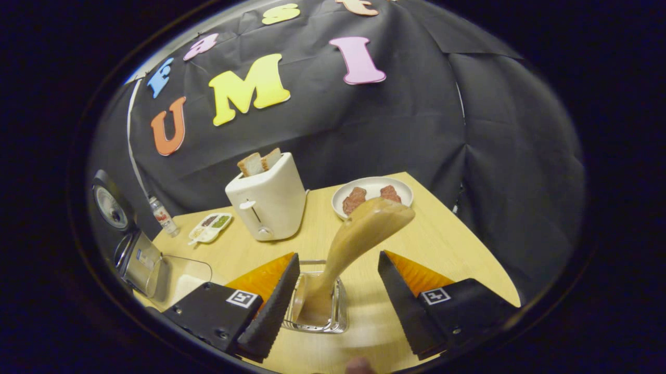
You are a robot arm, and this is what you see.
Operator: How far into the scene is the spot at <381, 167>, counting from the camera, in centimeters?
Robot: around 64.6 cm
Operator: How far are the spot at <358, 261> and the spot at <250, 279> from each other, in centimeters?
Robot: around 20.9 cm
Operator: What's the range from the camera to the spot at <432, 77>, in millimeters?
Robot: around 483 mm
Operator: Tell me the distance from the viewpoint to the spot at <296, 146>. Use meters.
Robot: around 0.589 m
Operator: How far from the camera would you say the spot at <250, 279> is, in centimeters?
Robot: around 9.1 cm
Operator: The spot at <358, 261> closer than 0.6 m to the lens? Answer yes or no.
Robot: yes
